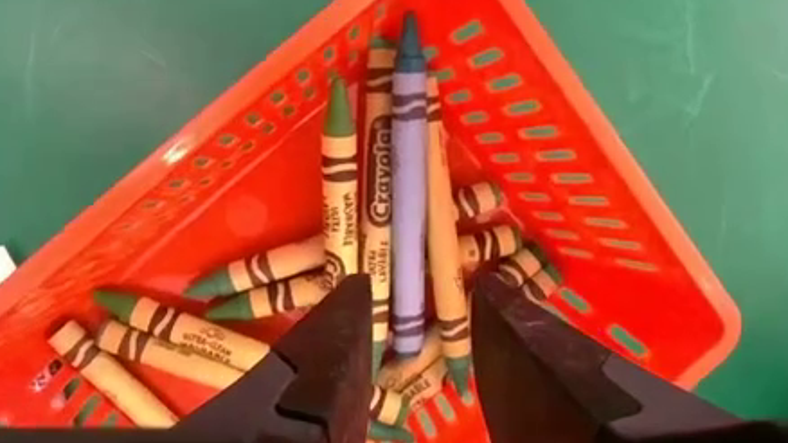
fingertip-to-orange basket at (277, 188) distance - 7.2 centimeters
